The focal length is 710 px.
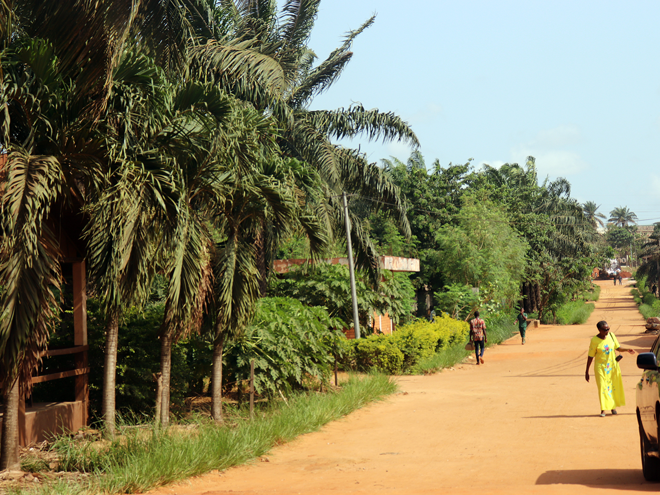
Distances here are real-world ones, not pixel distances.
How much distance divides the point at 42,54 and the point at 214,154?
2744mm

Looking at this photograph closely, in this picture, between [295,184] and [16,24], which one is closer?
[16,24]

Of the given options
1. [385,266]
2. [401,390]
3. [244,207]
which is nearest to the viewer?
[244,207]

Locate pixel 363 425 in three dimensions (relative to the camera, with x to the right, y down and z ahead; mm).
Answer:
(601, 3225, 12802)

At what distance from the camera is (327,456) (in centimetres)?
1001

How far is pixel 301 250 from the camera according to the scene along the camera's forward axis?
3926 centimetres

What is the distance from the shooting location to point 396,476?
8466mm

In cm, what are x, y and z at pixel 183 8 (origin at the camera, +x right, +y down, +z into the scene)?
(-220, -360, 1063)

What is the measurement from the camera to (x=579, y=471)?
7950mm

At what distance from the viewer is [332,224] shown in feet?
69.1

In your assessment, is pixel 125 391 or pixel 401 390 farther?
pixel 401 390

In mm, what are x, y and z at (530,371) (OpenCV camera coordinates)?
(6189, 3843, 21789)

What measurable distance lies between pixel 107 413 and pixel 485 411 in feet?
23.8

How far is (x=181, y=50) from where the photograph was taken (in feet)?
35.3

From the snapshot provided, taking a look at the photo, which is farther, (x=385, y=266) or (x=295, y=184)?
(x=385, y=266)

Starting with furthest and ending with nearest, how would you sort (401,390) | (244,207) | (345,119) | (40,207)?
1. (345,119)
2. (401,390)
3. (244,207)
4. (40,207)

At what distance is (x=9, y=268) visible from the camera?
784cm

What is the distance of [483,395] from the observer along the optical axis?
16.5m

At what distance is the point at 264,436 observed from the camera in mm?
10402

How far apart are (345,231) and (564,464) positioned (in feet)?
45.4

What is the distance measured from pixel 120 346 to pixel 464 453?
6.42 metres

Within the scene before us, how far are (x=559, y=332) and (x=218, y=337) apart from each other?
1282 inches

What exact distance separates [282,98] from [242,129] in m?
7.78
